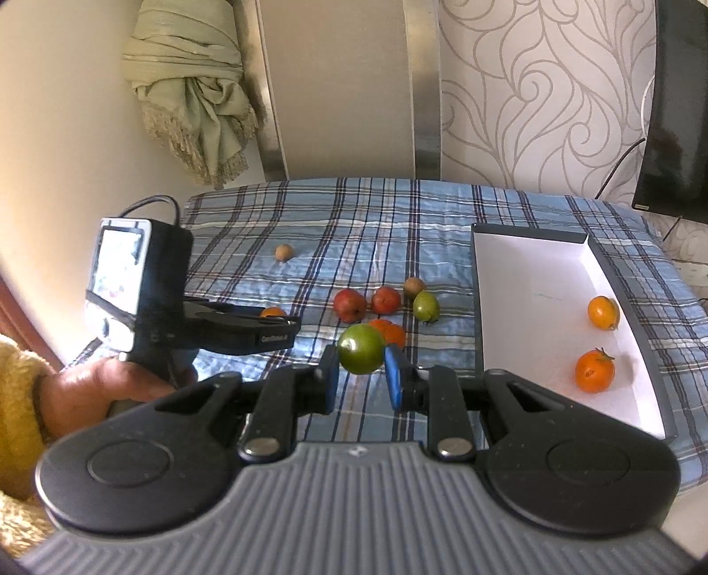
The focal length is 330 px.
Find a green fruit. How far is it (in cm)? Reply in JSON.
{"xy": [359, 346], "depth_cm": 13.5}
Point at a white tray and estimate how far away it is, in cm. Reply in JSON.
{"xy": [536, 278], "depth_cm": 36.0}
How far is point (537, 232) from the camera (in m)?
0.385
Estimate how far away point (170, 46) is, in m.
0.403
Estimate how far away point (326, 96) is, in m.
0.581
